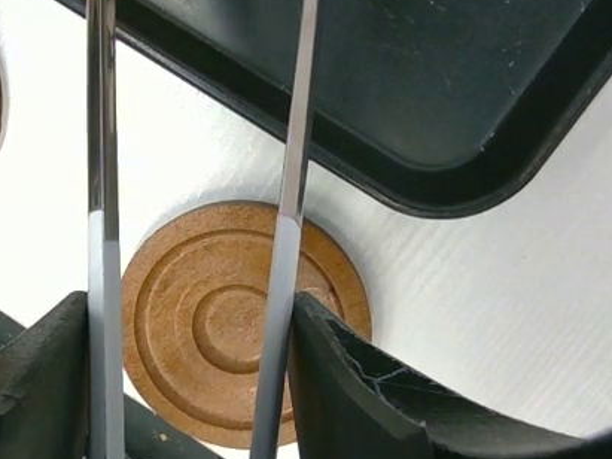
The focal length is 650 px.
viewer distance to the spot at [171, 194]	0.271 metres.
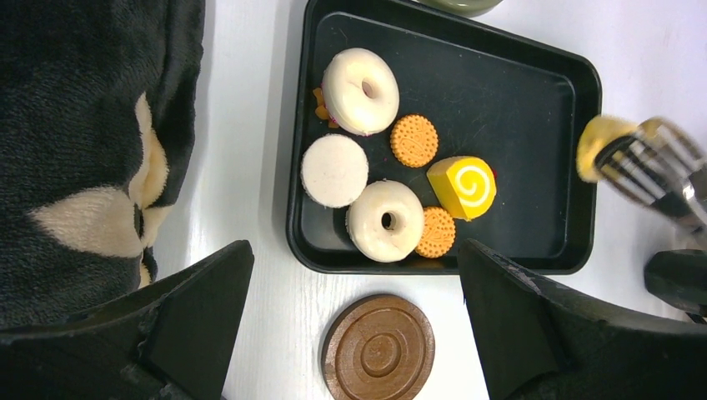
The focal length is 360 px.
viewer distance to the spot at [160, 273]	0.269 metres.
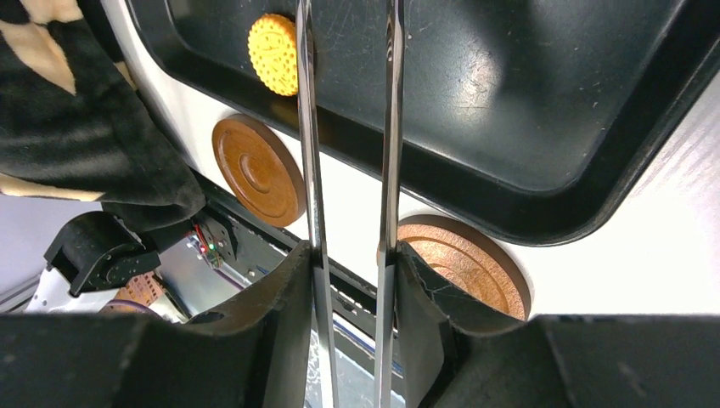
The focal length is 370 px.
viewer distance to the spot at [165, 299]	0.956 metres.
